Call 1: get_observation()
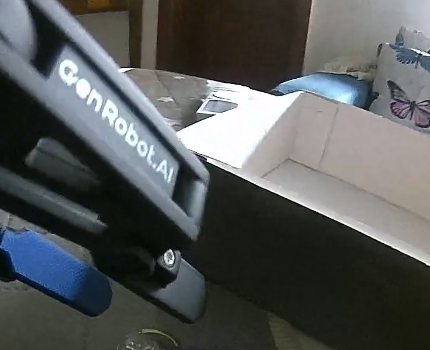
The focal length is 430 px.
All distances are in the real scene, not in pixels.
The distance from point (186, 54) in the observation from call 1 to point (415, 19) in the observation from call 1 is 133cm.
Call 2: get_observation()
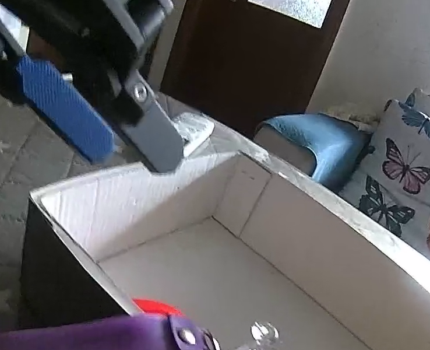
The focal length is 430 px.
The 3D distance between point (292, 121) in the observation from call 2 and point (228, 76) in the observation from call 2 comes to 116cm.
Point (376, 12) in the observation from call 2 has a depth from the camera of 181cm.
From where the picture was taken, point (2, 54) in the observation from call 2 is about 18cm away.
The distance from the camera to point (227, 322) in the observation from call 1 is 23cm.
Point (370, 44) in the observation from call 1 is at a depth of 183cm.
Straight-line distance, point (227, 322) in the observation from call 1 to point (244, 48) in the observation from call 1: 222cm.
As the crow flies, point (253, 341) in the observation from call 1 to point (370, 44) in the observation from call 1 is 188cm.
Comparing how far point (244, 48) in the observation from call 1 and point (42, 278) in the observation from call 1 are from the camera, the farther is point (244, 48) in the observation from call 1.
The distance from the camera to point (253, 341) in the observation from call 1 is 22cm.
